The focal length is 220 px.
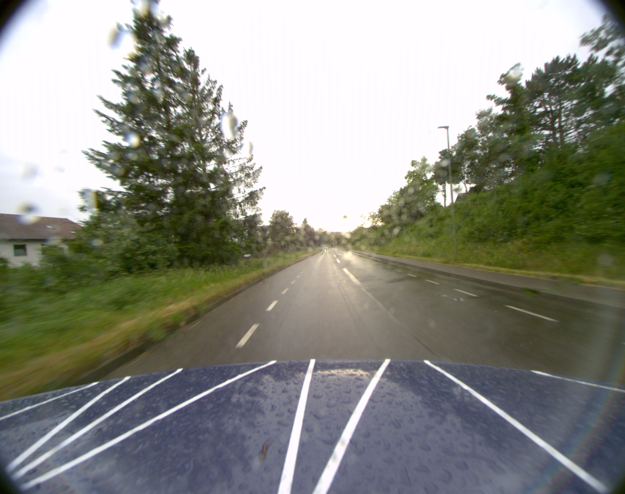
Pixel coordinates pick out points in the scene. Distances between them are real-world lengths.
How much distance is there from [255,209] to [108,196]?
8417mm

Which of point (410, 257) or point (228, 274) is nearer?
point (228, 274)

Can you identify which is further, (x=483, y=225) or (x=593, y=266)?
(x=483, y=225)

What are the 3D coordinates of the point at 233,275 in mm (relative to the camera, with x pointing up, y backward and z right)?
(-1250, -9629, -3441)

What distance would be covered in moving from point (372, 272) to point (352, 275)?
1.46 m

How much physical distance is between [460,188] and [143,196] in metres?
25.0

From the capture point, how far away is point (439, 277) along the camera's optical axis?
405 inches

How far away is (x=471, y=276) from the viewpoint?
9.22 metres

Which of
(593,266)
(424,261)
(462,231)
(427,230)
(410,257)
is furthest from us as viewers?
(427,230)

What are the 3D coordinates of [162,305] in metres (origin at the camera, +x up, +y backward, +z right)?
(-1.40, -5.31, -3.58)

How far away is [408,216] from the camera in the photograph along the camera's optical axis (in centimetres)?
3700

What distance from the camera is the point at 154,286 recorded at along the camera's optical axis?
6.10 metres

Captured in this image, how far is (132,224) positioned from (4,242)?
27.7 meters

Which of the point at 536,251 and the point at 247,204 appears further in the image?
the point at 247,204

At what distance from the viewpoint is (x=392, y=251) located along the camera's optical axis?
27.1m

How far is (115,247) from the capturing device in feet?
27.7

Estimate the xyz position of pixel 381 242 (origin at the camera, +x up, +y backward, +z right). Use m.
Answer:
(0.78, -39.19, 12.26)

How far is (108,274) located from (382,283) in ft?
34.1

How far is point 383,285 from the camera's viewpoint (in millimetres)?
8826

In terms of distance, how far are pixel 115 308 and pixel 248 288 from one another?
4.19 metres

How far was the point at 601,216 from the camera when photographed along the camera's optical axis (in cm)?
804

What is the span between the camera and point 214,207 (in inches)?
456

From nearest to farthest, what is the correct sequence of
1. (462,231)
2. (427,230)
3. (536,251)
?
(536,251) → (462,231) → (427,230)
